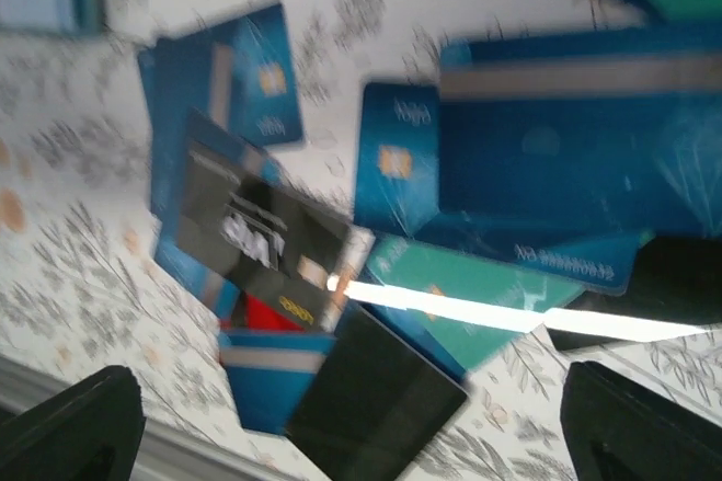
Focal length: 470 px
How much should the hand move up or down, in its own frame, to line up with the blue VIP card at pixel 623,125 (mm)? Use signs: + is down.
-41

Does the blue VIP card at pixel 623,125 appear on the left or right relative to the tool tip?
right

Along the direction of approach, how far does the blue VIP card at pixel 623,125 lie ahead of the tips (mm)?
55

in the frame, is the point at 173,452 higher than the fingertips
no

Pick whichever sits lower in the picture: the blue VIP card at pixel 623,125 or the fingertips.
the fingertips

